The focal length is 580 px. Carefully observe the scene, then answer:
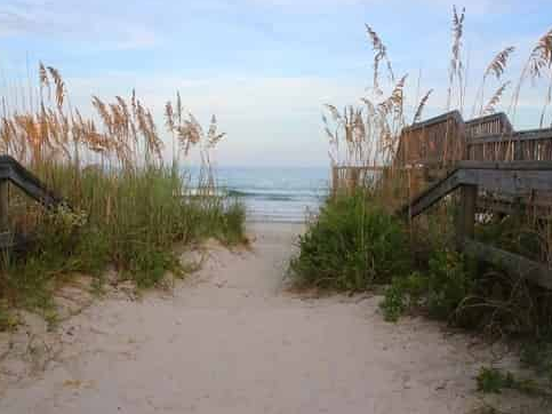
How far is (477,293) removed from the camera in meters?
4.30

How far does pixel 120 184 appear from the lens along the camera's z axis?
6733 millimetres

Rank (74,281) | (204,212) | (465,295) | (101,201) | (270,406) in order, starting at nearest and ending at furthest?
(270,406), (465,295), (74,281), (101,201), (204,212)

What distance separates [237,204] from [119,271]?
3.08 meters

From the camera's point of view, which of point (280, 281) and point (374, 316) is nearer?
point (374, 316)

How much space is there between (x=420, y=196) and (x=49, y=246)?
11.8ft

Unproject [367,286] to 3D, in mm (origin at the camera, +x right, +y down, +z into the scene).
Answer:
(879, 765, 5545)

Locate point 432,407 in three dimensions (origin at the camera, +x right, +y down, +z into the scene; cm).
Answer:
(88, 112, 322)

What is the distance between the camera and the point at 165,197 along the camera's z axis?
7.04m

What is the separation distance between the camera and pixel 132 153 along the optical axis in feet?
23.5

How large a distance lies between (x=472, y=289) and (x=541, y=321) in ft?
1.91

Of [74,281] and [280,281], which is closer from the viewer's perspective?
[74,281]

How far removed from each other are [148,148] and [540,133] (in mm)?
4675

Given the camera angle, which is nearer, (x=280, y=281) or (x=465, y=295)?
(x=465, y=295)

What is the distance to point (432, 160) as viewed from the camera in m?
7.45

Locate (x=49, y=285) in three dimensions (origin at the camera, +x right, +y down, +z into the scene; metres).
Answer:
(-1.95, 0.67, 4.90)

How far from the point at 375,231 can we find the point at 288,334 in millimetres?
1681

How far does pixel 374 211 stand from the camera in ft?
19.7

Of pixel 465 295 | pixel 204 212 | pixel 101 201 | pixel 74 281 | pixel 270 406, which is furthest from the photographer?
pixel 204 212

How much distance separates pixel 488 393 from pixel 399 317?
1456 millimetres

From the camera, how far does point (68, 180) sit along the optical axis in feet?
21.4

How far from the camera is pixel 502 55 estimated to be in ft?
20.3

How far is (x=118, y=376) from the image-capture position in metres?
3.78
